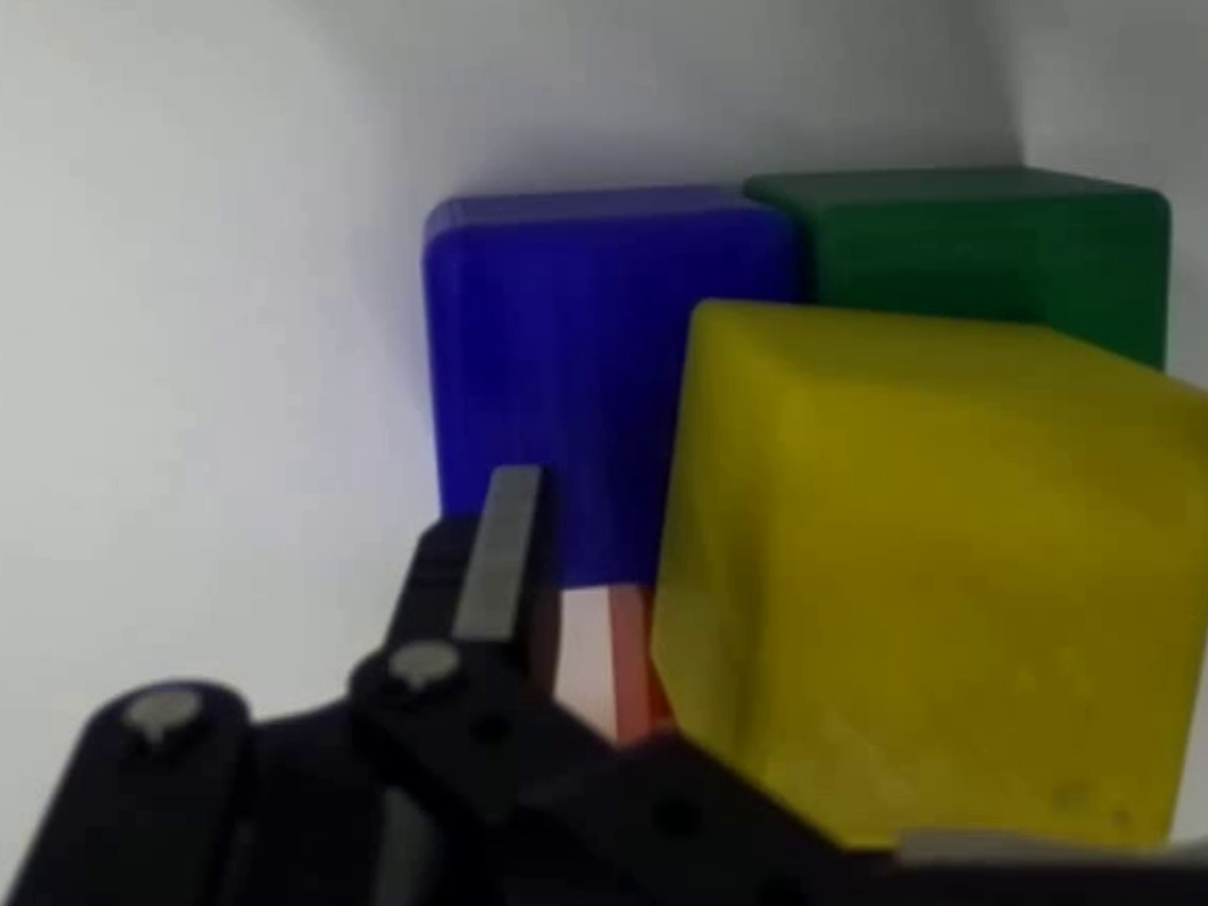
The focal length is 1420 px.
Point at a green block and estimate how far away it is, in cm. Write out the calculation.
Pixel: (977, 242)
Opposite edges: (784, 209), (1167, 281)
Apparent size = sqrt((1167 - 784)^2 + (281 - 209)^2) = 390 px
True size: about 5.4 cm
Distance from the camera = focal length * true size / apparent size = 1420 * 5.4 / 390 = 19.7 cm
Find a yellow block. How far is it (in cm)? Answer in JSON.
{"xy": [948, 502], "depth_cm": 14.0}
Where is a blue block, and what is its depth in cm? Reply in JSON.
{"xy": [569, 273], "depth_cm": 18.0}
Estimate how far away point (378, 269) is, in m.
0.23
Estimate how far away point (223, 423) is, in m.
0.23
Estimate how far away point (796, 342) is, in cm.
15.6
